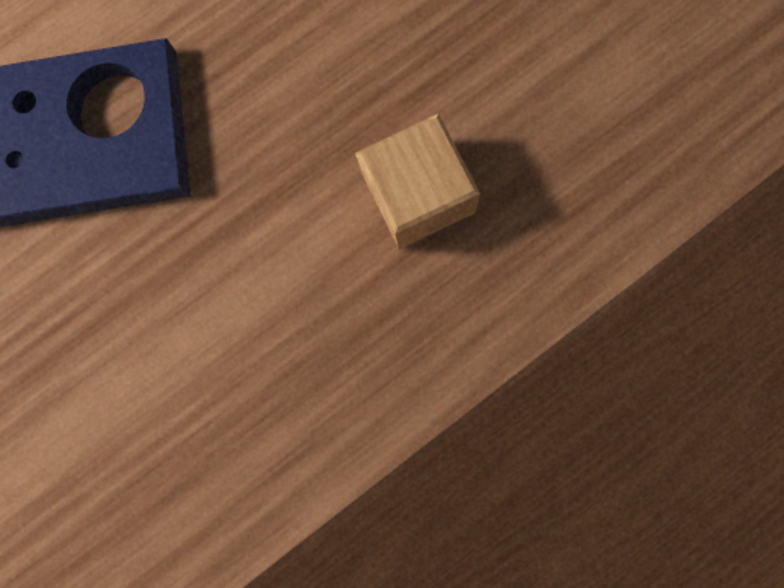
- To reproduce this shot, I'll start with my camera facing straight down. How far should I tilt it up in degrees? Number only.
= 8
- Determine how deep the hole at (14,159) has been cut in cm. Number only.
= 0.3
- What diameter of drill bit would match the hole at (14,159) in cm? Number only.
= 0.6
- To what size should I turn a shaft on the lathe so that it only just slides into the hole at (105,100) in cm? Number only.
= 2.7
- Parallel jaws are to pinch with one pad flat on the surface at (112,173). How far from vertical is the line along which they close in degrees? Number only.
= 0
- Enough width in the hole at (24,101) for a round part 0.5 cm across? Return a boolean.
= true
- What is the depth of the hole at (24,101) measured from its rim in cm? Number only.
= 0.7
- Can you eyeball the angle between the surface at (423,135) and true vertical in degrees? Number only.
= 89
